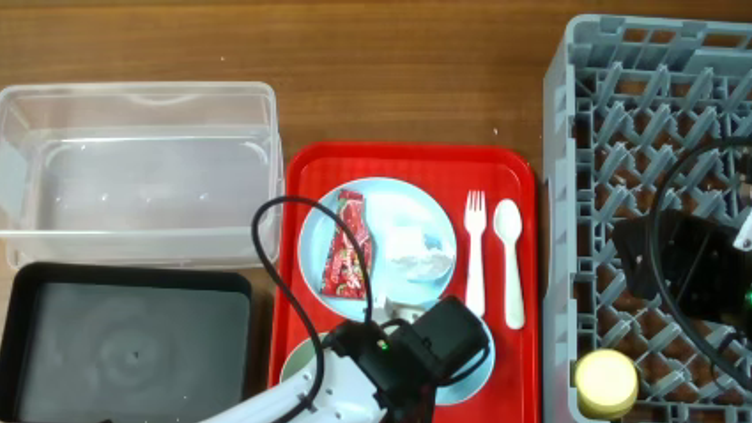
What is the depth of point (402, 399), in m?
0.568
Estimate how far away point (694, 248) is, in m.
0.556
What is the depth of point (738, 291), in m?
0.545
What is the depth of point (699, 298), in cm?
57.0
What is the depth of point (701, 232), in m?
0.552
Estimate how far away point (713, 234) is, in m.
0.550
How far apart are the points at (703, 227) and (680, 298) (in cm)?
5.1
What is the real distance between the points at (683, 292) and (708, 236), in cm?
4.2
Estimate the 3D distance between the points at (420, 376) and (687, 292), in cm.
19.7
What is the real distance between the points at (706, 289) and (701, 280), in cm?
1.0
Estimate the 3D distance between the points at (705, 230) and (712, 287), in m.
0.043
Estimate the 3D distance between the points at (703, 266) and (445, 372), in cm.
21.7
